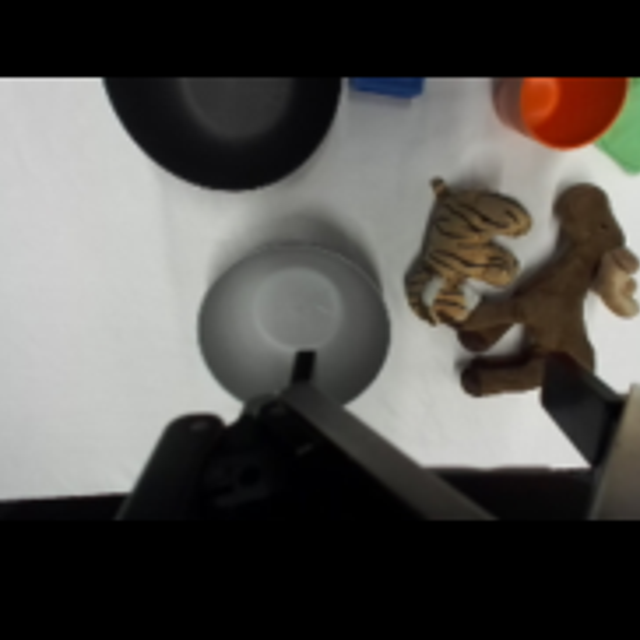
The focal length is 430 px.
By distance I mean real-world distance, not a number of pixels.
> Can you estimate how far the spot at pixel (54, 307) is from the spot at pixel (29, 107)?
19.0 cm
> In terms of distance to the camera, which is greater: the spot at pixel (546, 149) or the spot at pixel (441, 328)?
the spot at pixel (441, 328)
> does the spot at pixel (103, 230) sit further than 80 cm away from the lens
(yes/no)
no
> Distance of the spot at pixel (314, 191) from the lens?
40.0 cm
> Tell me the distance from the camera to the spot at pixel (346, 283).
42.0 cm
